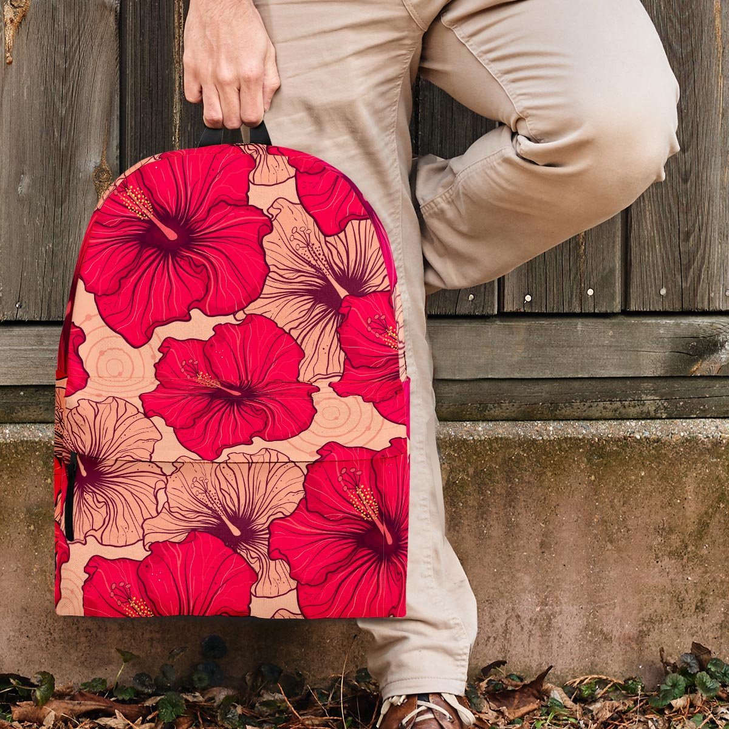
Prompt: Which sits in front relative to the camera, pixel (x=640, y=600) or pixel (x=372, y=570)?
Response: pixel (x=372, y=570)

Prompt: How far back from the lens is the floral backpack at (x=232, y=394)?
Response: 1.023 metres

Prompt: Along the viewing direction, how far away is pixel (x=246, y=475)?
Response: 1.025 metres

